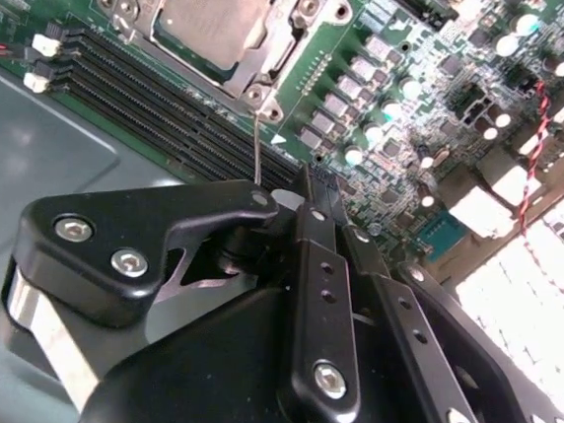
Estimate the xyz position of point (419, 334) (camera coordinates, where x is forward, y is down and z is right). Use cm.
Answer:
(8.4, 2.7, 3.0)

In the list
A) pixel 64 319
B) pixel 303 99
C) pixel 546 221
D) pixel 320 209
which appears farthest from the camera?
pixel 303 99

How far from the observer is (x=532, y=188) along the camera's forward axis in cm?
16.7

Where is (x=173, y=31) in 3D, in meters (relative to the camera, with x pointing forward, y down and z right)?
(0.176, -0.082, -0.049)

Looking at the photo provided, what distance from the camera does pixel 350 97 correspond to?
0.595 ft

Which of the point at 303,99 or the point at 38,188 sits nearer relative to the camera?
the point at 38,188

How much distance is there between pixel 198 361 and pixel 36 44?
0.603 ft

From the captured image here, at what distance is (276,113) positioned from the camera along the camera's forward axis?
0.197 meters

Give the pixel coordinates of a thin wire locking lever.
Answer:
[257, 146]

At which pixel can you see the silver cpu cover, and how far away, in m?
(267, 72), 0.182 m

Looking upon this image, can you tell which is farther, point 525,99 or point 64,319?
point 525,99

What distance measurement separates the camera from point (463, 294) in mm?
179

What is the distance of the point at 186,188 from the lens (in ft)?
0.336

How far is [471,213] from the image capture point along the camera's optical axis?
0.576 ft

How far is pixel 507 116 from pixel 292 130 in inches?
3.88

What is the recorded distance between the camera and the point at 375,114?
0.189m

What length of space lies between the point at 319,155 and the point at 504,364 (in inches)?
5.31

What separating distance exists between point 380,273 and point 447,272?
0.349 feet

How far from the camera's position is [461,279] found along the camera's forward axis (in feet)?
0.609
